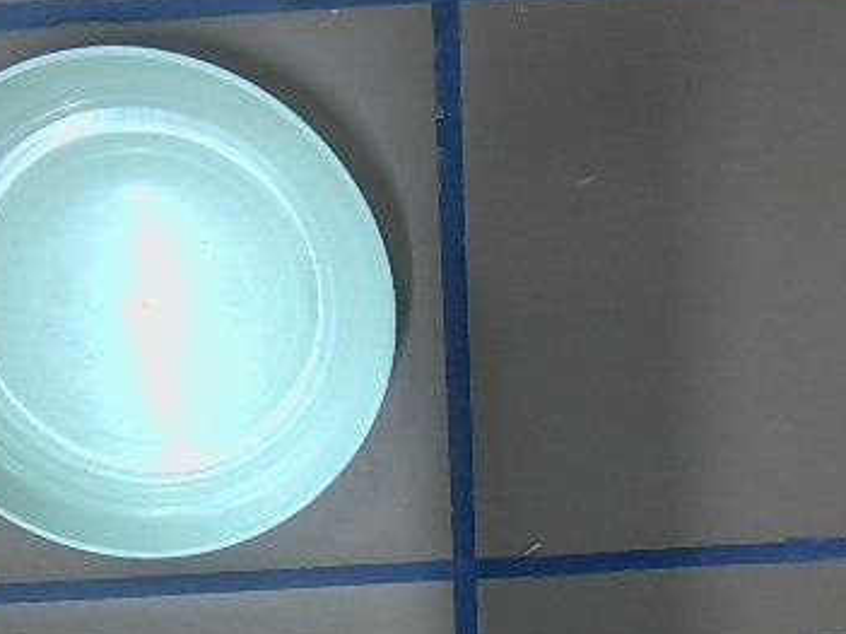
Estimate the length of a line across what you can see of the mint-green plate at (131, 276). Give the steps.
Real size ≈ 19.6 cm
Edges: (132, 49), (132, 555)
Size in pixels = 555 − 49 = 506 px
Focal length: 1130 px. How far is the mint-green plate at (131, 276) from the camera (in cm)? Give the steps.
Depth = focal length × real size ÷ size in pixels = 1130 × 19.6 ÷ 506 = 43.8 cm
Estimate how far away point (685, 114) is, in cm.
42.0
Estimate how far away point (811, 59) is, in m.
0.41
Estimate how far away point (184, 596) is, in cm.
49.1
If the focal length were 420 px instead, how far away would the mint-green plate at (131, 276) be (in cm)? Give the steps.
Depth = focal length × real size ÷ size in pixels = 420 × 19.6 ÷ 506 = 16.3 cm
